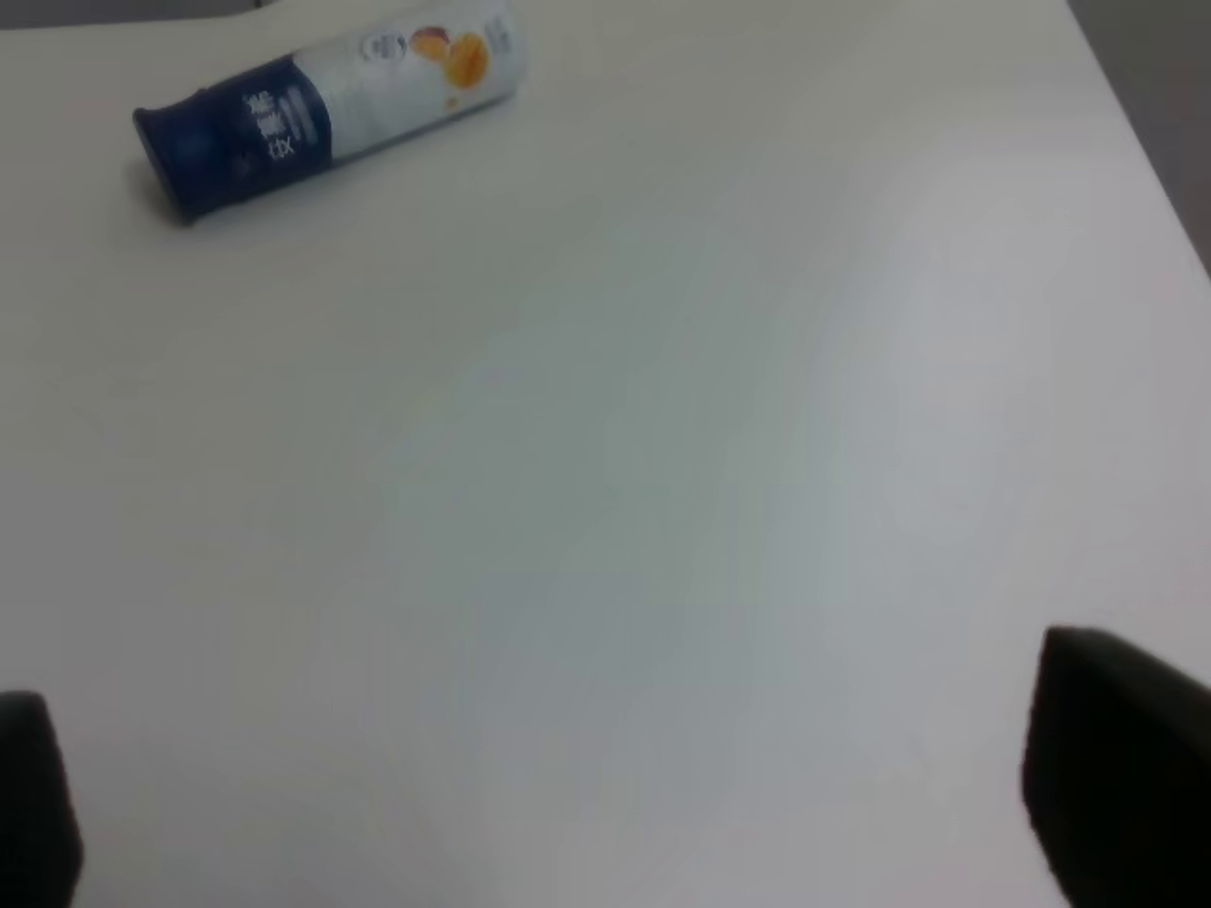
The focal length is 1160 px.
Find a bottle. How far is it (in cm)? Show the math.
Position in the image: (254, 133)
Edges: (155, 168), (519, 33)
Apparent size = √((519 − 155)² + (168 − 33)²) = 388 px
Actual size ≈ 17.2 cm
Depth = focal length × actual size / apparent size = 1160 × 17.2 / 388 = 51.4 cm
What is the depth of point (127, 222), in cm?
51.6
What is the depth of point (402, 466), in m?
0.447
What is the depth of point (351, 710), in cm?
39.1
